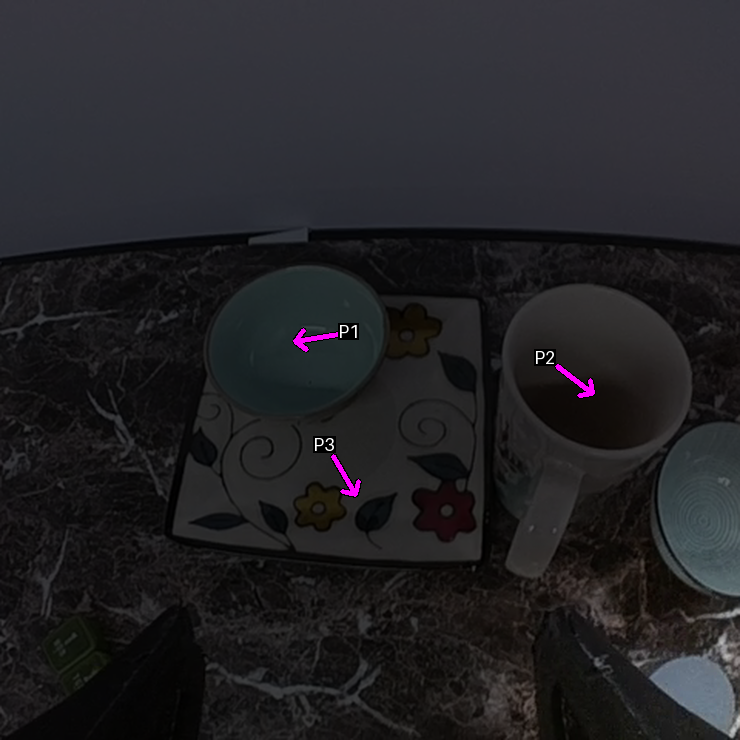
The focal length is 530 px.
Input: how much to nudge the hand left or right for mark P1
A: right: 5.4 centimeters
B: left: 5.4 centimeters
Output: B
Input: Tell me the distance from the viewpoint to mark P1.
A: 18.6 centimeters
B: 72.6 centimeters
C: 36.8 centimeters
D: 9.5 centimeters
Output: C
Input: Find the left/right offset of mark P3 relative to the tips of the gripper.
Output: Left: 1.0 centimeters
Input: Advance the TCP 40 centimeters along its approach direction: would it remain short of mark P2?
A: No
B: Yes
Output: A
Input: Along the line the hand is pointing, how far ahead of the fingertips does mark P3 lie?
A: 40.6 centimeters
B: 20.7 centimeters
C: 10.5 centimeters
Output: B
